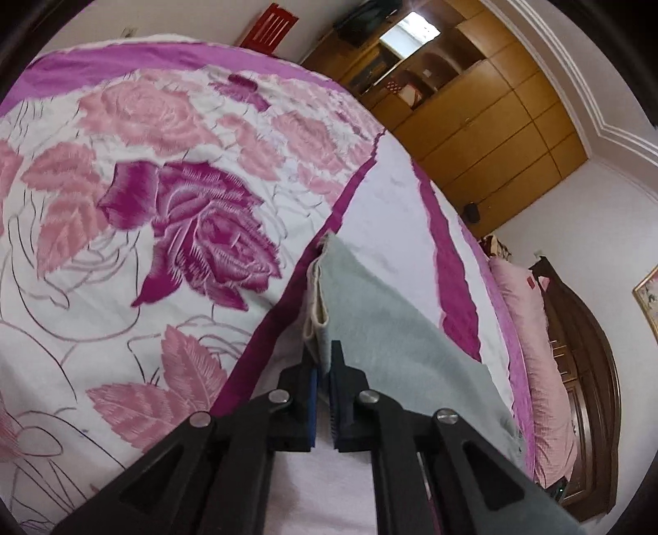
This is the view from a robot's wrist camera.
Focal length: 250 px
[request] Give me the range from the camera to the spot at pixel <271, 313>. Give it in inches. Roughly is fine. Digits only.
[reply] 6
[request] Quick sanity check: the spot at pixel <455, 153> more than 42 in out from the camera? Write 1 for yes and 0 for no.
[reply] 1
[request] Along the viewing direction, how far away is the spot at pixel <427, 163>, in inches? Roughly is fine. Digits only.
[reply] 96
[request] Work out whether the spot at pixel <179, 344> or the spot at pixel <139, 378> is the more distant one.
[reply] spot at pixel <179, 344>
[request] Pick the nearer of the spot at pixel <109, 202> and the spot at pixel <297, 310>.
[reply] spot at pixel <109, 202>
